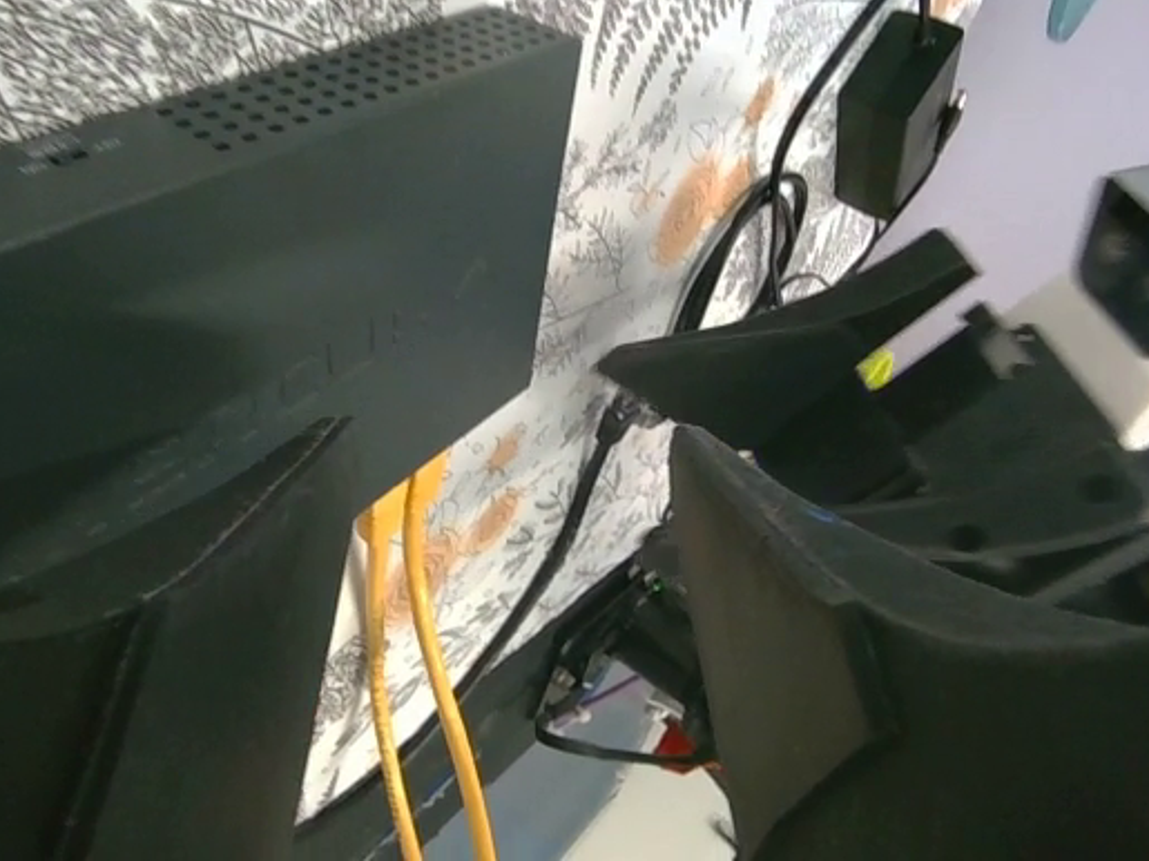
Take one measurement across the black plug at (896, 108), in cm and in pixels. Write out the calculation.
True size ≈ 10.7 cm
Edges: (844, 202), (945, 23)
Size in the image = √((945 − 844)² + (202 − 23)²) = 206 px
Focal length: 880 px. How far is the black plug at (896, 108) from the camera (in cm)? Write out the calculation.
Depth = focal length × true size ÷ size in the image = 880 × 10.7 ÷ 206 = 45.7 cm
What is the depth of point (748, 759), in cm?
9.7
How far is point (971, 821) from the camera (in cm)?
5.6
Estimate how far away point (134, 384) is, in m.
0.131
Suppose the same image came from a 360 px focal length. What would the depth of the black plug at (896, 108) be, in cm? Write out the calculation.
Depth = focal length × true size ÷ size in the image = 360 × 10.7 ÷ 206 = 18.7 cm
